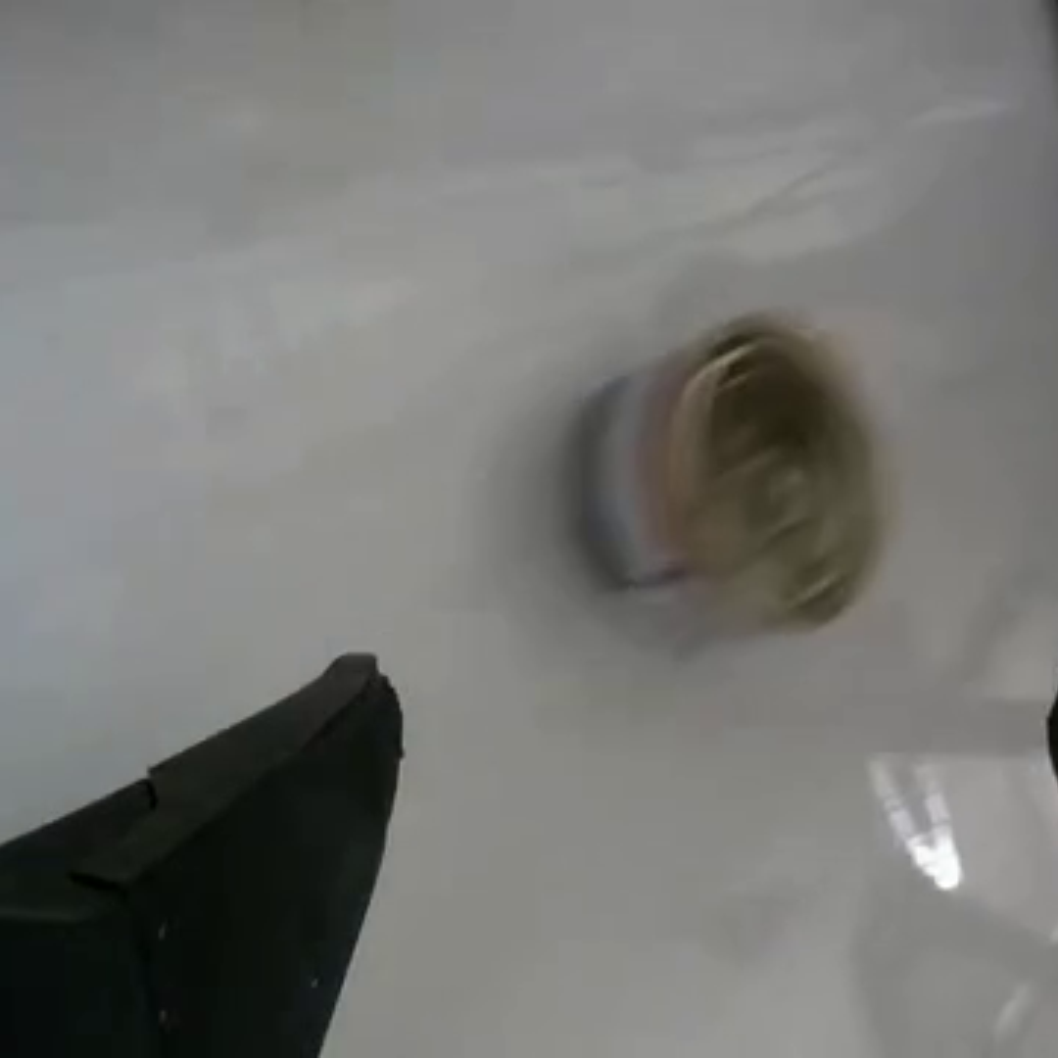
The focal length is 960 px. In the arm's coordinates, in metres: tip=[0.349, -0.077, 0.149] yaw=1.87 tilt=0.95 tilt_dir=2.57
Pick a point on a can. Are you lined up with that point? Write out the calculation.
Can: pixel (733, 486)
Where the gripper would land if lowered straight down: (200, 719)
Error right in the image ≈ 0.125 m
Error up in the image ≈ 0.066 m
Image right, in the arm's axes = (cos(yaw), sin(yaw)) = (cos(1.87), sin(1.87)) = (-0.295, 0.956)
Image up, in the arm's axes = (-sin(yaw), cos(yaw)) = (-0.956, -0.295)
Move = error right × image right + error up × image up = 0.125 × (-0.295, 0.956) + 0.066 × (-0.956, -0.295) = (-0.100, 0.100) m
New position = tip + move = (0.349, -0.077) + (-0.100, 0.100) = (0.249, 0.023) m
Distance to move = √((-0.100)² + 0.100²) = 0.141 m
Lined up (within 0.02 m)? 0.141 ≥ 0.02, so no
